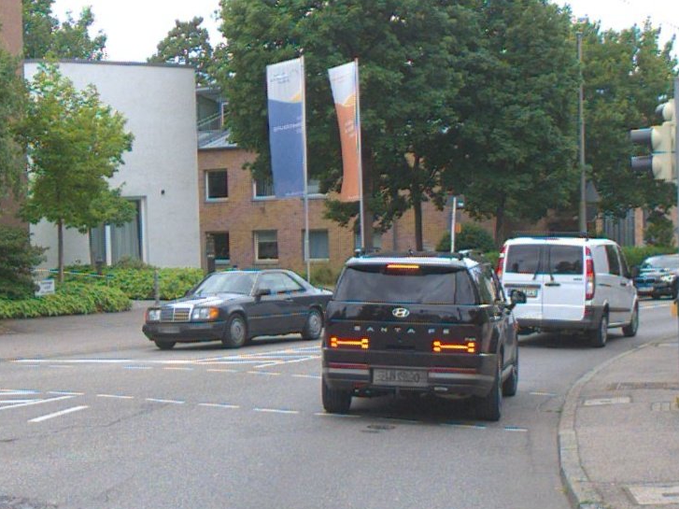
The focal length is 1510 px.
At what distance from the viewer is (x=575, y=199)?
65664 millimetres

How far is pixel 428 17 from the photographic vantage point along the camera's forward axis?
51.3 meters

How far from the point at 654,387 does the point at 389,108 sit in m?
32.1

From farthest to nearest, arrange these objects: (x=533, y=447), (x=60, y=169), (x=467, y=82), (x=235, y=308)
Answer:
(x=467, y=82)
(x=60, y=169)
(x=235, y=308)
(x=533, y=447)

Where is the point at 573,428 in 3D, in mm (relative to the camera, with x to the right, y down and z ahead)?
(2339, 1671, 15589)

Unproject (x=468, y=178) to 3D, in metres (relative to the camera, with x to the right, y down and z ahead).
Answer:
(4.44, -2.52, 53.67)

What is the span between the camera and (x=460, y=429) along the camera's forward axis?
15.4 m

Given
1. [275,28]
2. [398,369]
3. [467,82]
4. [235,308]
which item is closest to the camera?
[398,369]

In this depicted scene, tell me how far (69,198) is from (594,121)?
31.5 meters

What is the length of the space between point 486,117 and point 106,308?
63.5ft

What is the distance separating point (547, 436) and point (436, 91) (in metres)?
36.8

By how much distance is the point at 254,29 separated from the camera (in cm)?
4834

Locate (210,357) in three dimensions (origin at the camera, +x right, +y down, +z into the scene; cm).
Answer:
(-210, 159, 2459)

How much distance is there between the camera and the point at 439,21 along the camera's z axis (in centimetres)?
5145

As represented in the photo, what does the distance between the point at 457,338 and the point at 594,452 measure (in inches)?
99.9

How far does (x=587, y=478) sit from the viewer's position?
11.6 meters

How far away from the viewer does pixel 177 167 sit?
5119 cm

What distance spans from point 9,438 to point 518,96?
4101 cm

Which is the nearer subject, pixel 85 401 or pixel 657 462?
pixel 657 462

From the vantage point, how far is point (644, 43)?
67960 mm

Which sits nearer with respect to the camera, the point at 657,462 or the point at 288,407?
the point at 657,462

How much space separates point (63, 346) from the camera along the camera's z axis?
91.0 feet
